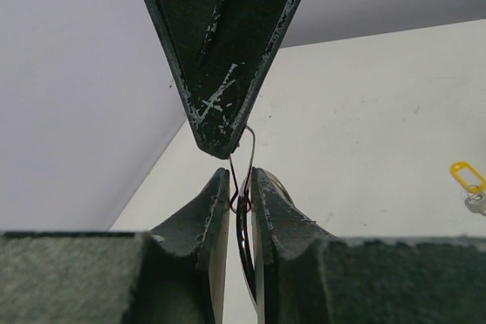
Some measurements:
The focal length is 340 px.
With respect to the fingers, the small silver key at (479, 203) is located on the right.
For the fingertips to be even with the small silver key at (479, 203), the arm must advance 104 millimeters.
